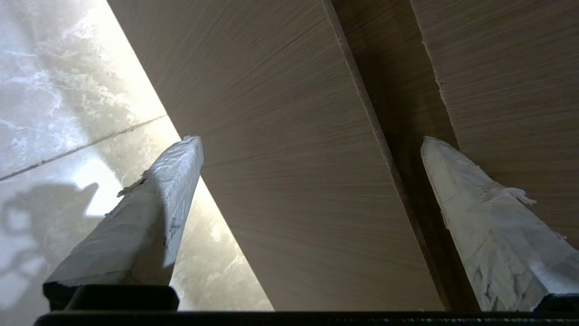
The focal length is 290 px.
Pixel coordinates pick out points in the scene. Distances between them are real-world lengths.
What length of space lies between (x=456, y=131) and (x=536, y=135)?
0.024 m

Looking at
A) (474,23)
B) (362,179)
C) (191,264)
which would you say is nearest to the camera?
(474,23)

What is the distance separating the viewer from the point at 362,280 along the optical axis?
18.2cm

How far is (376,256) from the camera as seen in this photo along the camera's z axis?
0.533 ft

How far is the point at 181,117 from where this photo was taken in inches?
11.18

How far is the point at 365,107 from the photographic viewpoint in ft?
0.425

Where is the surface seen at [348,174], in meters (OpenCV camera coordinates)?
(0.029, 0.005, 0.150)

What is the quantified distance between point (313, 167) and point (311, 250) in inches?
2.98

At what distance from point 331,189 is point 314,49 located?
7.5 cm

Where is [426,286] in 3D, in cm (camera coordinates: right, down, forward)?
(6.8, 6.1, 14.4)

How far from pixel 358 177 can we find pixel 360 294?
0.092 metres

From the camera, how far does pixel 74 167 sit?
17.23 inches

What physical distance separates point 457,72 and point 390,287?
121 mm

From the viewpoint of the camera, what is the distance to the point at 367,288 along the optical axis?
18.3 cm

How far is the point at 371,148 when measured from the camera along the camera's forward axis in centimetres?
13.4

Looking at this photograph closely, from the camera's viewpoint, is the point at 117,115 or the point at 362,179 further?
the point at 117,115

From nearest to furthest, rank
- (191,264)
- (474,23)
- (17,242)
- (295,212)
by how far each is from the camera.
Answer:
(474,23)
(295,212)
(17,242)
(191,264)

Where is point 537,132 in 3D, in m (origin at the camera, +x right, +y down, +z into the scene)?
(0.080, -0.010, 0.093)

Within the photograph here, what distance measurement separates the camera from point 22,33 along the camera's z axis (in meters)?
0.418

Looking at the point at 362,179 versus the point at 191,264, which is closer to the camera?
the point at 362,179

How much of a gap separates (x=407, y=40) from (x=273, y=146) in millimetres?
100

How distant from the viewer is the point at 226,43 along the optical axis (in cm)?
17.5

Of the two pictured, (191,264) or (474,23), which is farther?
(191,264)
